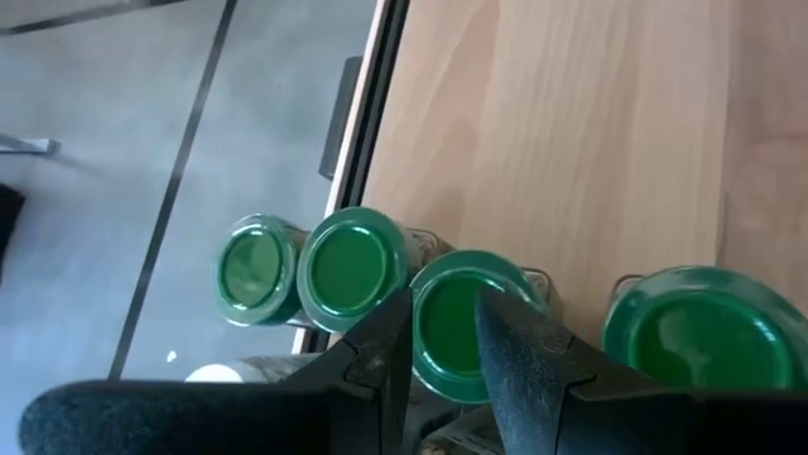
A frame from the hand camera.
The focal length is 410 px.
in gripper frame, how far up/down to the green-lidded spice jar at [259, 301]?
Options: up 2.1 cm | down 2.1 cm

down 2.1 cm

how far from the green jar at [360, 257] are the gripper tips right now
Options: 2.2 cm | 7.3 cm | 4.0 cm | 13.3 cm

4.0 cm

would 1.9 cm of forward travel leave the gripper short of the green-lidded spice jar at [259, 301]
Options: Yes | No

Yes

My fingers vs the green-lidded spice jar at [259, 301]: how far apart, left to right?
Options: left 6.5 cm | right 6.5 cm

left 6.5 cm

